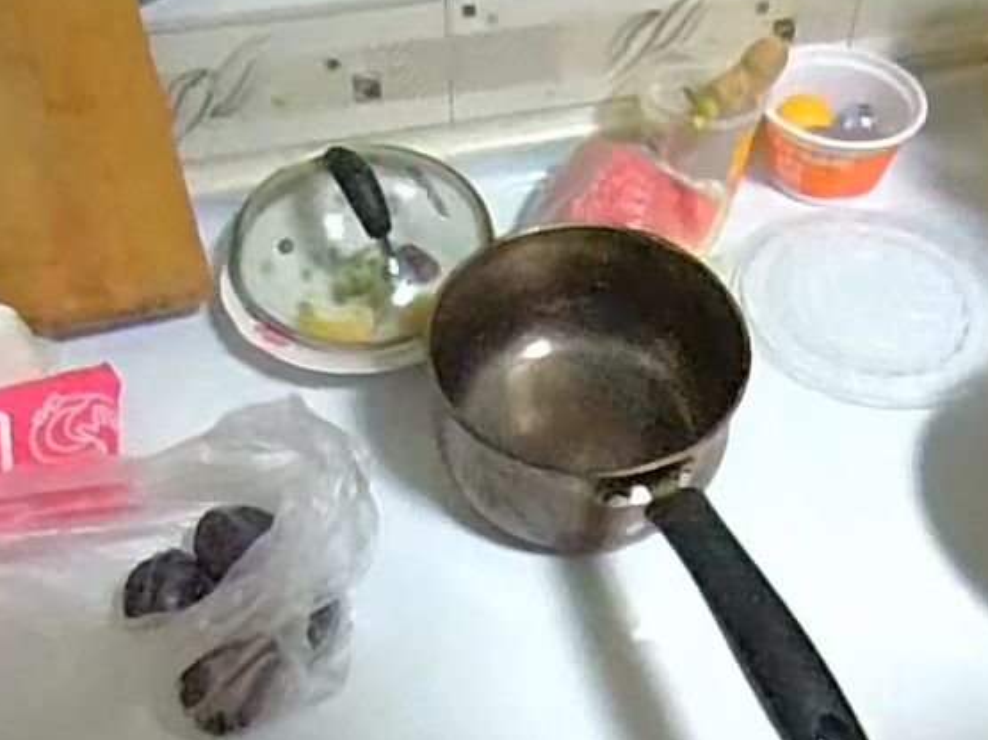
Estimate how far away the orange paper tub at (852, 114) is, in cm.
80.8
